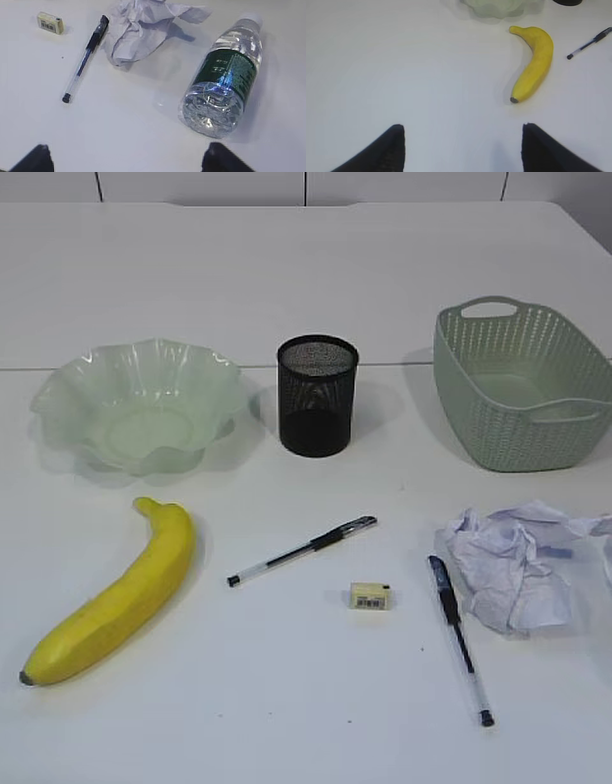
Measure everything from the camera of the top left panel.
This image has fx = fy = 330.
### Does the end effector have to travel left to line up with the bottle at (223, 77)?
No

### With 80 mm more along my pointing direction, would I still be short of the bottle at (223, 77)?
Yes

